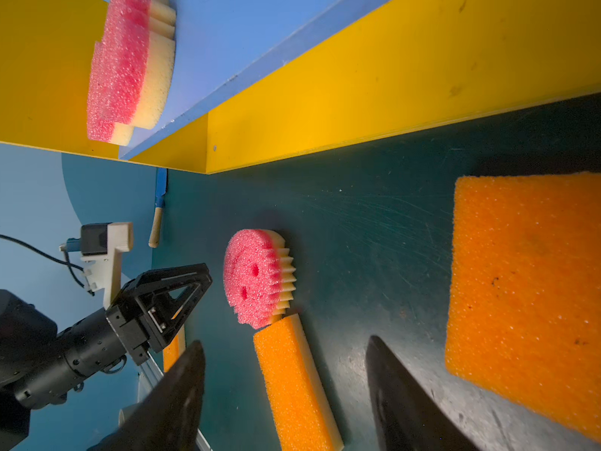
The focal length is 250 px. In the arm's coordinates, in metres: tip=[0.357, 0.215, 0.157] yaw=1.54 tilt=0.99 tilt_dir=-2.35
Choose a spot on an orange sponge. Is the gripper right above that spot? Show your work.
Orange sponge: pixel (544, 230)
Going straight down, the gripper lands at: (420, 295)
Offset right in the image ≈ 0.071 m
Offset up in the image ≈ 0.042 m
Image right, in the arm's axes = (cos(yaw), sin(yaw)) = (cos(1.54), sin(1.54)) = (0.031, 1.000)
Image up, in the arm's axes = (-sin(yaw), cos(yaw)) = (-1.000, 0.031)
Move = offset right × image right + offset up × image up = 0.071 × (0.031, 1.000) + 0.042 × (-1.000, 0.031) = (-0.040, 0.072) m
Target = tip + move = (0.357, 0.215) + (-0.040, 0.072) = (0.317, 0.287) m
Length of the move = √((-0.040)² + 0.072²) = 0.082 m
Lined up (within 0.02 m)? 0.082 ≥ 0.02, so no
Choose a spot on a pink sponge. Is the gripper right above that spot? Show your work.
Pink sponge: pixel (258, 270)
Going straight down, the gripper lands at: (420, 295)
Offset right in the image ≈ -0.155 m
Offset up in the image ≈ 0.011 m
Image right, in the arm's axes = (cos(yaw), sin(yaw)) = (cos(1.54), sin(1.54)) = (0.031, 1.000)
Image up, in the arm's axes = (-sin(yaw), cos(yaw)) = (-1.000, 0.031)
Move = offset right × image right + offset up × image up = -0.155 × (0.031, 1.000) + 0.011 × (-1.000, 0.031) = (-0.016, -0.155) m
Target = tip + move = (0.357, 0.215) + (-0.016, -0.155) = (0.341, 0.060) m
Length of the move = √((-0.016)² + (-0.155)²) = 0.156 m
Lined up (within 0.02 m)? 0.156 ≥ 0.02, so no
